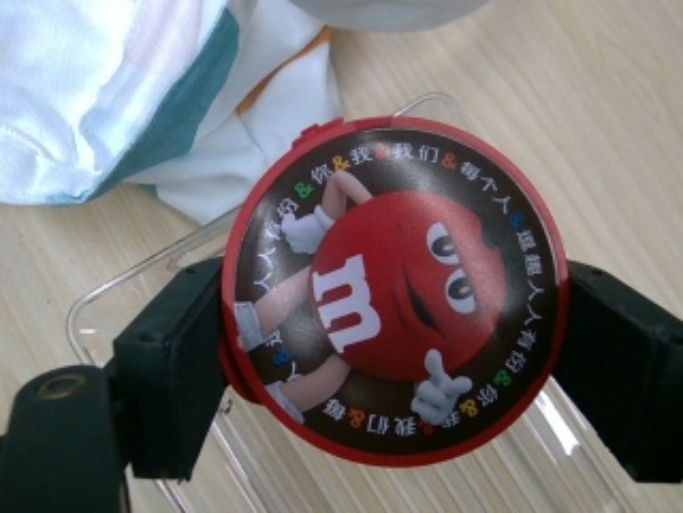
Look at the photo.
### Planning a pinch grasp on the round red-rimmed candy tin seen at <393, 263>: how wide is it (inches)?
2.3

